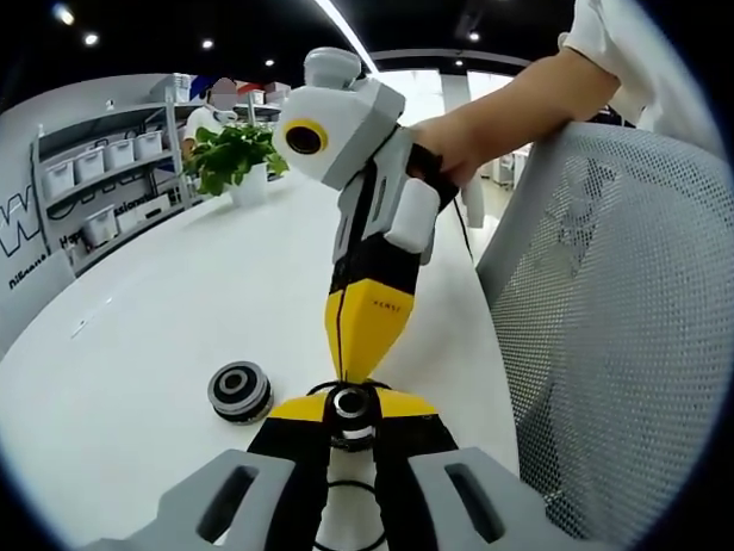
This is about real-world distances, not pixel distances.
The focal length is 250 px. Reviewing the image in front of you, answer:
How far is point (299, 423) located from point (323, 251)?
0.922 ft

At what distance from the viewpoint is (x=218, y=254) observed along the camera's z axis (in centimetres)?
38.0

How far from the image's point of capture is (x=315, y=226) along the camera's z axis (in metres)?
0.443

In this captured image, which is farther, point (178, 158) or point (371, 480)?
point (178, 158)

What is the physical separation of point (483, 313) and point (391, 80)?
600.6 centimetres

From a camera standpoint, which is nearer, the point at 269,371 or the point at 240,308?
the point at 269,371

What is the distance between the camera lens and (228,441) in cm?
11.0

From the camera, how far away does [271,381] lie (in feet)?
0.509

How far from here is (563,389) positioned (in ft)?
0.390

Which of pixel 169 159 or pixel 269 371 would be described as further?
pixel 169 159

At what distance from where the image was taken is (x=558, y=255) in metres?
0.166

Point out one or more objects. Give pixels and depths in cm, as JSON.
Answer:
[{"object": "hard metal wheel", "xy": [352, 407], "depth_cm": 12.2}]

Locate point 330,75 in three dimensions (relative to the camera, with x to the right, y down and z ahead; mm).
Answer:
(-21, -118, 114)

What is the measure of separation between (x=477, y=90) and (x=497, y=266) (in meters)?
6.025

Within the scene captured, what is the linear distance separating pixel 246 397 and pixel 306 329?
86 millimetres

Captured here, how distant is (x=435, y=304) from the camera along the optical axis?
21.8 cm

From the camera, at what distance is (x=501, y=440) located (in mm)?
102

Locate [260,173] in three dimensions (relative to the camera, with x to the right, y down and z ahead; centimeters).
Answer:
(-34.7, -33.5, 72.6)
